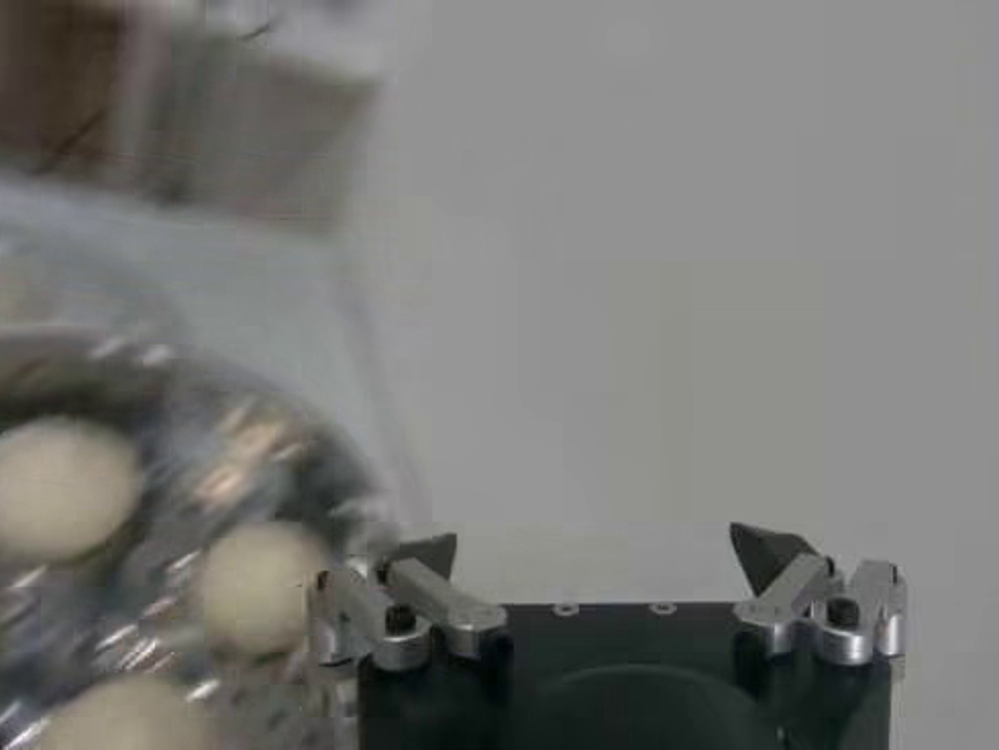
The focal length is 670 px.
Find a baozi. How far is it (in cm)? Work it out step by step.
Pixel: (49, 492)
Endpoints: (21, 427), (84, 552)
Size in pixels = √((84 - 21)² + (552 - 427)²) = 140 px
True size ≈ 7.5 cm
Distance = focal length · true size / size in pixels = 670 · 7.5 / 140 = 35.9 cm
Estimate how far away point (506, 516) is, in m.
0.58
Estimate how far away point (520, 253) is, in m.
0.59
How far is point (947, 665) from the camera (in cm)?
31.9
